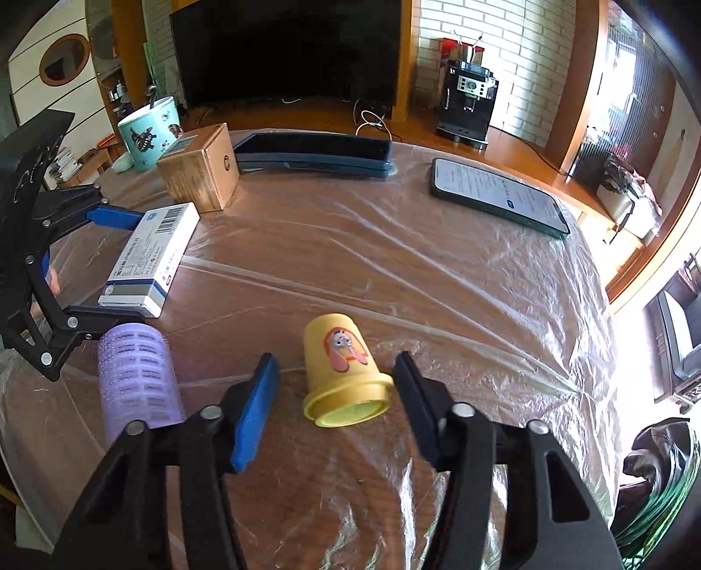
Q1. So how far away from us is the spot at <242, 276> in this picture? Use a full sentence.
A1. The spot at <242, 276> has a depth from the camera of 15.8 centimeters.

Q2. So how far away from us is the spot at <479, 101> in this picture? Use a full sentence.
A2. The spot at <479, 101> has a depth from the camera of 74.2 centimeters.

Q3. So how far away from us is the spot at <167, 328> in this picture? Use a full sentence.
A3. The spot at <167, 328> has a depth from the camera of 13.7 centimeters.

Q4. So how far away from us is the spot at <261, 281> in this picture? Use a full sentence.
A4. The spot at <261, 281> has a depth from the camera of 15.5 centimeters.

